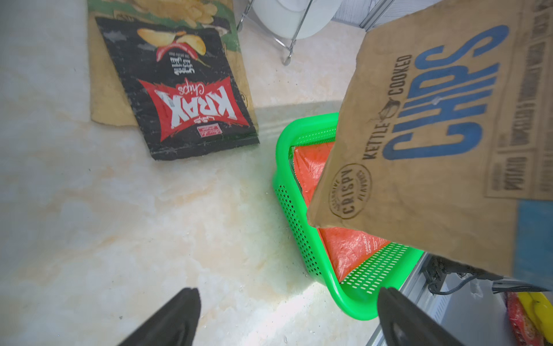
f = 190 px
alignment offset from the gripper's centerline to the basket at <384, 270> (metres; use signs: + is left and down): -0.16, 0.16
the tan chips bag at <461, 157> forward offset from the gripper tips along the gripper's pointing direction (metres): 0.03
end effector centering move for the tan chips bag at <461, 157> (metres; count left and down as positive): -0.09, -0.06
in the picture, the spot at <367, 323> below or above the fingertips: below
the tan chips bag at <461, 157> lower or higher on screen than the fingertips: higher
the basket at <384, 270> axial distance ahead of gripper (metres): 0.15
